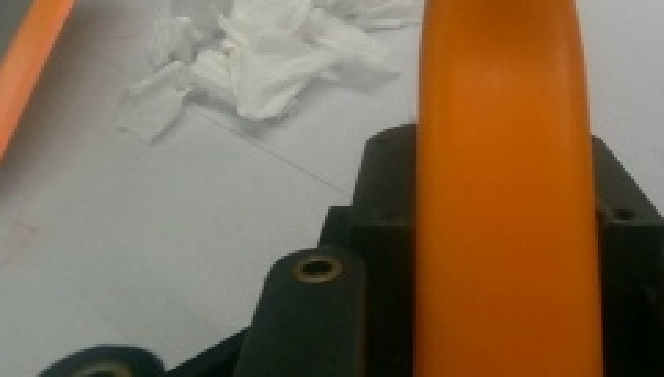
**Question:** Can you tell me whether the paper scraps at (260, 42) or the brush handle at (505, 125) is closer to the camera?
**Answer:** brush handle

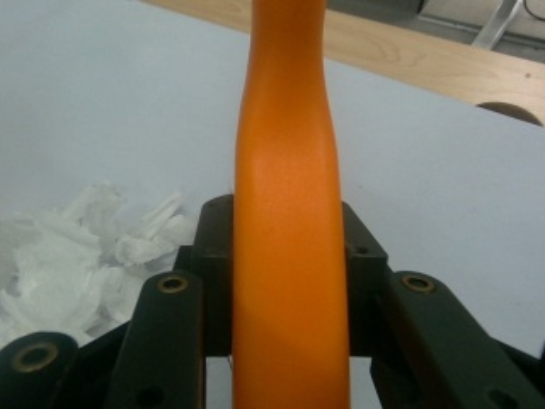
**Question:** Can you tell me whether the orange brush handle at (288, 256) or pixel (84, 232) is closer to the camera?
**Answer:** orange brush handle at (288, 256)

